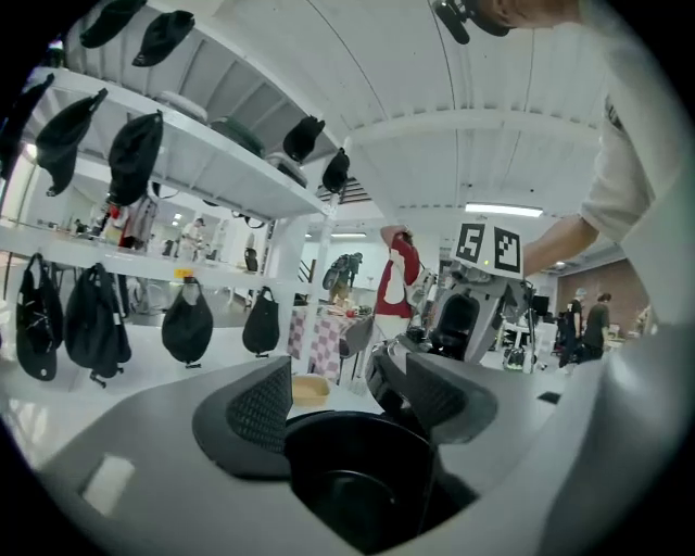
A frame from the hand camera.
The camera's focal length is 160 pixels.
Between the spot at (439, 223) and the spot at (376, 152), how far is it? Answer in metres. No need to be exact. 2.39 m
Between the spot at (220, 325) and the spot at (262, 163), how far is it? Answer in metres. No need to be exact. 2.65 m
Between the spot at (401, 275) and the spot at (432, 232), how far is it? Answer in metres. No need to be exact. 3.68 m
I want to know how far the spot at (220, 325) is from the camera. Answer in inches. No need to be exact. 84 in
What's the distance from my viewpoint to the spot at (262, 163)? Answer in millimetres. 490 mm
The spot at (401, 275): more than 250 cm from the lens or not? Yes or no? No
